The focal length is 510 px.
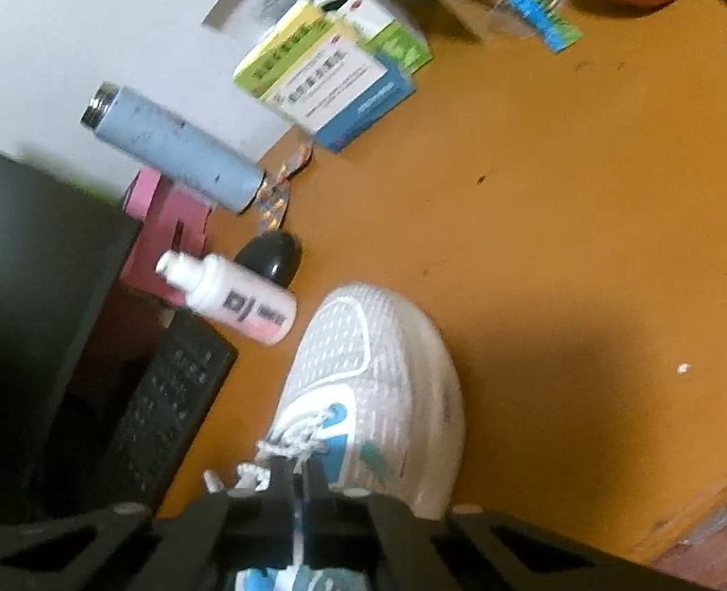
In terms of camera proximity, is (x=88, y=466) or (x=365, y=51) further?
(x=88, y=466)

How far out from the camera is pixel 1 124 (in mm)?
542

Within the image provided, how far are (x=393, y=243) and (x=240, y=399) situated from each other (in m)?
0.181

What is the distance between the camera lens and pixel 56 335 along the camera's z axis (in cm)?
42.0

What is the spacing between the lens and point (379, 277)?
1.147 feet

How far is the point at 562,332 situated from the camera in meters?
0.230

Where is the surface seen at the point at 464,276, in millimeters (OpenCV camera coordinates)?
(58, -11, 293)

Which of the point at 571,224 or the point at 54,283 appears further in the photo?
the point at 54,283

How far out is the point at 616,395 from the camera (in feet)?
0.643

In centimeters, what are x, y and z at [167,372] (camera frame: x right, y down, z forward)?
(-19.4, 7.5, 48.3)

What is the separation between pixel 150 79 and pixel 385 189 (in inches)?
13.90

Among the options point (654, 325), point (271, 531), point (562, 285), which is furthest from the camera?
point (562, 285)

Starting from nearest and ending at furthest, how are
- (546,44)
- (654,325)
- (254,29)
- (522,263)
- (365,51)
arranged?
(654,325) < (522,263) < (546,44) < (365,51) < (254,29)

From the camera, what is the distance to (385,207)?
1.249ft

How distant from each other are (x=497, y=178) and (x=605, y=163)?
75 mm

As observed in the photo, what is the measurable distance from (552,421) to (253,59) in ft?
1.153

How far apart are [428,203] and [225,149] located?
30.3 centimetres

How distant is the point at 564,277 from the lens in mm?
241

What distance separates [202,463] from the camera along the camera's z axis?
0.409m

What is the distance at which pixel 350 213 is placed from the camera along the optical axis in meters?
0.413

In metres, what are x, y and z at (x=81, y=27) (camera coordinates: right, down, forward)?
(-0.310, -0.321, 0.473)

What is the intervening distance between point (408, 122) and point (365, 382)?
10.39 inches

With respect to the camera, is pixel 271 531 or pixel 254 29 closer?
pixel 271 531
